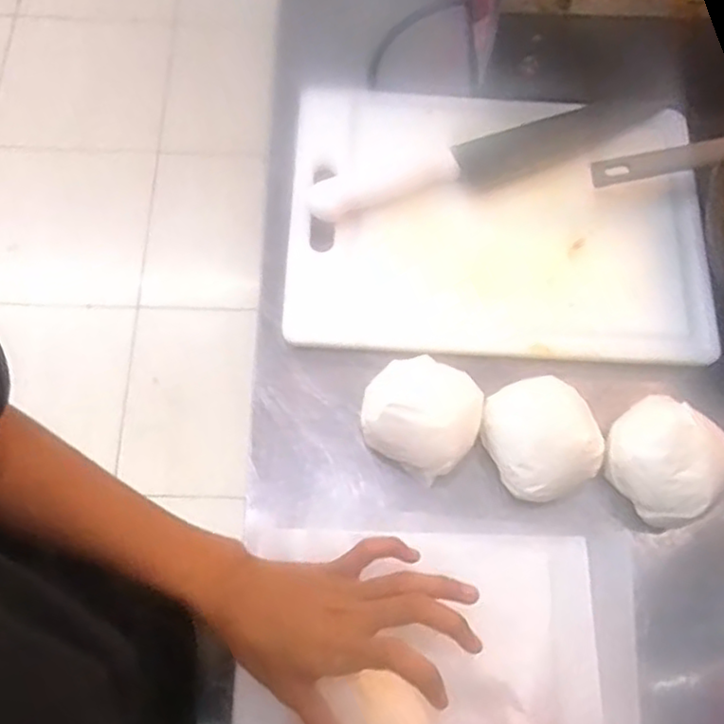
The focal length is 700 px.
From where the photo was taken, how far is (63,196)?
145.8 cm

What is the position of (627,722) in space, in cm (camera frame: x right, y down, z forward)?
(17.9, 24.2, 46.8)

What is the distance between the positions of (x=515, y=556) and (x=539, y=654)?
0.215 feet

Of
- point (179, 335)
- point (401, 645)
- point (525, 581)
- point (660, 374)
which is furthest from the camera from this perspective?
point (179, 335)

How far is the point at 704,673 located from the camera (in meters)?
0.509

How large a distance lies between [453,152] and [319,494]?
30.6 cm

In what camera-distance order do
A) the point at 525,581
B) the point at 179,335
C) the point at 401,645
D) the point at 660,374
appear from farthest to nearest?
the point at 179,335 → the point at 660,374 → the point at 525,581 → the point at 401,645

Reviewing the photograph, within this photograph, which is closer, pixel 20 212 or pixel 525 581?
pixel 525 581

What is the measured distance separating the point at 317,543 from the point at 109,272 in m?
1.110

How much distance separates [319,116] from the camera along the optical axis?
59.0cm

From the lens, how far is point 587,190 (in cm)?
59.4

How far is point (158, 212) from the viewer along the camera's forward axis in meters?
1.464

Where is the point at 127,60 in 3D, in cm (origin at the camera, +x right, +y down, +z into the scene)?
(-52.4, -67.4, 155.6)

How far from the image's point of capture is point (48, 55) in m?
1.545

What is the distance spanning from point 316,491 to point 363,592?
0.110 m

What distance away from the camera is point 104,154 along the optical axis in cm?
149.2

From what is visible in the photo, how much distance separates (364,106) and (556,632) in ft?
1.451

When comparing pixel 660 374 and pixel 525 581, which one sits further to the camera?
pixel 660 374

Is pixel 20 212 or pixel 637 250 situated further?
pixel 20 212

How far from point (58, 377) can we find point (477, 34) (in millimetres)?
1050

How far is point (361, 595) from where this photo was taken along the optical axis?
0.417 meters

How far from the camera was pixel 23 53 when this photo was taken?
153.2 centimetres

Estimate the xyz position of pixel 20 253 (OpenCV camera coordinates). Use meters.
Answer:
(-0.696, -0.221, 1.419)
